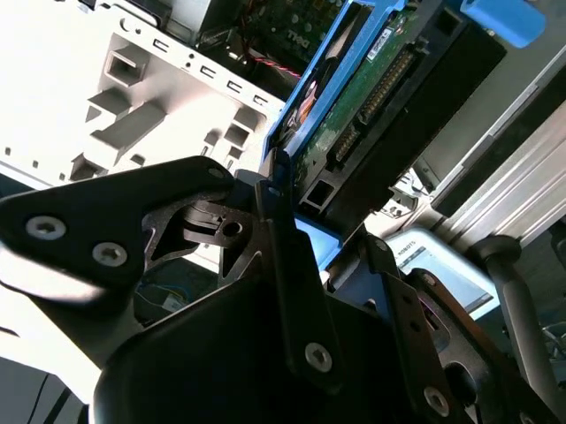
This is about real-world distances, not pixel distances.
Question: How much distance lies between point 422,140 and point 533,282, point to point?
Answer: 1841 millimeters.

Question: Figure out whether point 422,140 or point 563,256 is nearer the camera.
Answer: Point 422,140.

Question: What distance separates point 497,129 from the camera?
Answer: 272 millimeters.

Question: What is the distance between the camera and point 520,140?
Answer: 270 millimeters.

